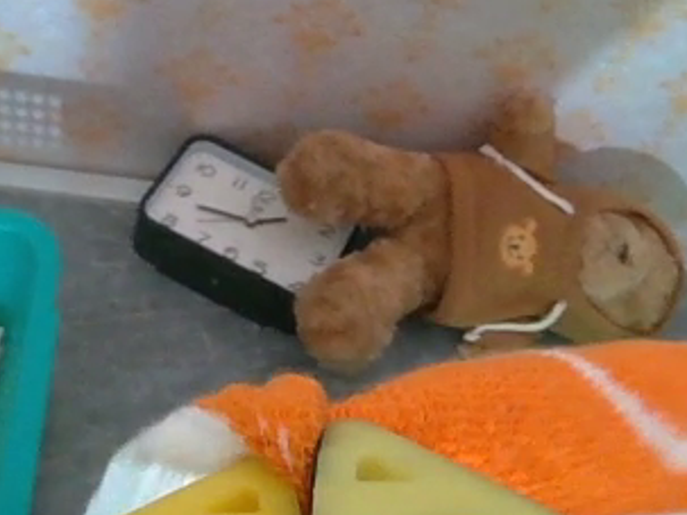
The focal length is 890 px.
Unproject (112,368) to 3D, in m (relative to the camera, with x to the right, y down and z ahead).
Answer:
(-0.150, 0.071, 0.582)

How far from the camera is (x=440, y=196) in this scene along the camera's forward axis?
0.623m

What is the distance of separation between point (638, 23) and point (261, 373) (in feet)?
1.132

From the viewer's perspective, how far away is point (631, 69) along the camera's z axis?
0.630m

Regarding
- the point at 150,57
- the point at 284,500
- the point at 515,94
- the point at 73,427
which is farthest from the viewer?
the point at 515,94

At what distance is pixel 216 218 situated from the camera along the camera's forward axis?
0.631m

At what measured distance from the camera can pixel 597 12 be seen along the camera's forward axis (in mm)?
585

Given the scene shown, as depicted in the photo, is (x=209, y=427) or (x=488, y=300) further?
(x=488, y=300)

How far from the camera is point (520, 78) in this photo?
2.068 ft

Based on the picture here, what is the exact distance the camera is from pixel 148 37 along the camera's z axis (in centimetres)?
57.9

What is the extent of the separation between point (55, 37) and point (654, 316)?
461 millimetres

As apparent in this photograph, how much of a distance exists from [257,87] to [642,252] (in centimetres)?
29.2

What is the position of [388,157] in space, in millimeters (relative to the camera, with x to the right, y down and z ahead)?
(31, -69, 608)

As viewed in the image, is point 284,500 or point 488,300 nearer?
point 284,500

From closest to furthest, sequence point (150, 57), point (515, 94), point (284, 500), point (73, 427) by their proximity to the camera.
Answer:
point (284, 500) → point (73, 427) → point (150, 57) → point (515, 94)

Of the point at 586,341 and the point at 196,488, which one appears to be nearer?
the point at 196,488

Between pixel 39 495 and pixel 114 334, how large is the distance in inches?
4.45

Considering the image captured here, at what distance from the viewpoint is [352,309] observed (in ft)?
1.815

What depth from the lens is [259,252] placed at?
0.625 meters

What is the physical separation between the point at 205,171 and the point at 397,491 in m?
0.583

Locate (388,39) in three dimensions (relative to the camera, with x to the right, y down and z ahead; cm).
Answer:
(3.1, -14.8, 59.4)

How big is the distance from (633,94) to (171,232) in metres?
0.347

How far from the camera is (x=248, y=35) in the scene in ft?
1.913
